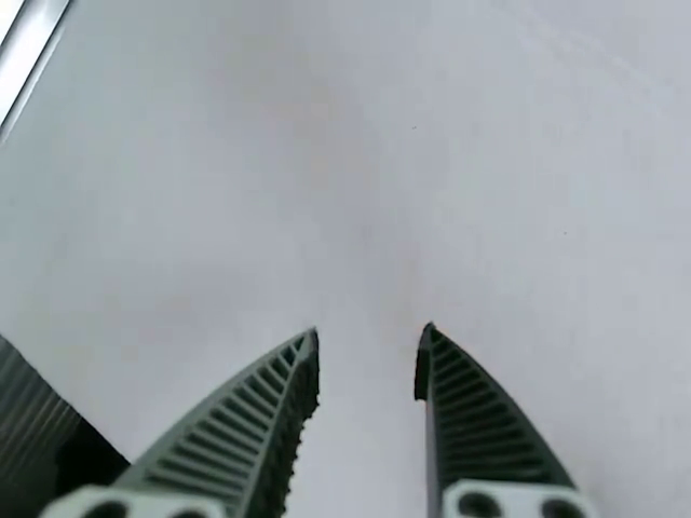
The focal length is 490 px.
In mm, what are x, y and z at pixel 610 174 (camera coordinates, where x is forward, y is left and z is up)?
(204, -110, 35)

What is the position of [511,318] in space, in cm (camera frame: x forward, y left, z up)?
(21.4, -7.3, -2.6)

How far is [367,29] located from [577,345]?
0.168 m

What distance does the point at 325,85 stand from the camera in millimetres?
230

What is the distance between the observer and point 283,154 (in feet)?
0.772

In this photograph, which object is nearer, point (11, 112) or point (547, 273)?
point (547, 273)

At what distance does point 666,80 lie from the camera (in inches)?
7.76

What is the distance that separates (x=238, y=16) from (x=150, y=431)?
0.216m

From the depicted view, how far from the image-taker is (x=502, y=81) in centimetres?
21.2

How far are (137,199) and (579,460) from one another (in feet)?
0.797

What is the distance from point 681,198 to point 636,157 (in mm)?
24

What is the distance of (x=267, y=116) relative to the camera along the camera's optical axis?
236 millimetres

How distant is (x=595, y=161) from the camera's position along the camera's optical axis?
0.205 metres

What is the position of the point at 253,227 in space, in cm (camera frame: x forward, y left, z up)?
(24.0, 4.5, 1.6)

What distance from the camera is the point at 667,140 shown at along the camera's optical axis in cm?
19.9

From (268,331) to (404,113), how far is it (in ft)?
0.402

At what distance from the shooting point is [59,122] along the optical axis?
0.861ft

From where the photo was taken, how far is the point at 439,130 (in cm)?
21.9

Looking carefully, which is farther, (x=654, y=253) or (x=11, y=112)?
(x=11, y=112)

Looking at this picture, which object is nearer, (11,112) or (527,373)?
(527,373)

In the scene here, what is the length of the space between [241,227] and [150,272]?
5.6 cm
